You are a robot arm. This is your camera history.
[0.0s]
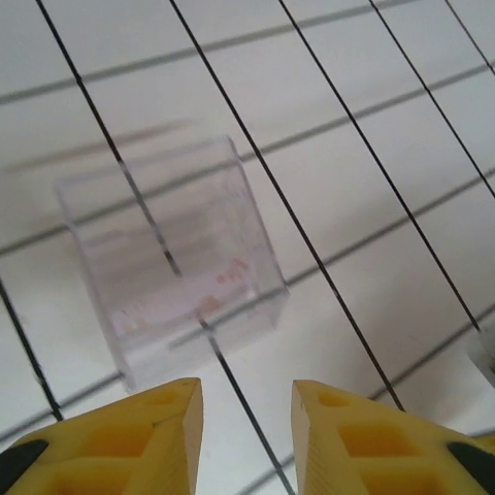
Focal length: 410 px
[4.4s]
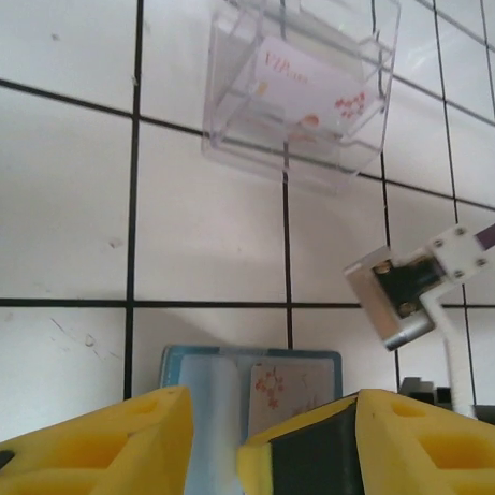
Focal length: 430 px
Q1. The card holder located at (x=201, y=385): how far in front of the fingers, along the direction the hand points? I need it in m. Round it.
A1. 0.10 m

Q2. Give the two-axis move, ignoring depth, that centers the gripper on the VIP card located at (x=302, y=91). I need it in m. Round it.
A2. right 0.02 m and up 0.05 m

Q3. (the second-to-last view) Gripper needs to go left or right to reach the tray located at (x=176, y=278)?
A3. left

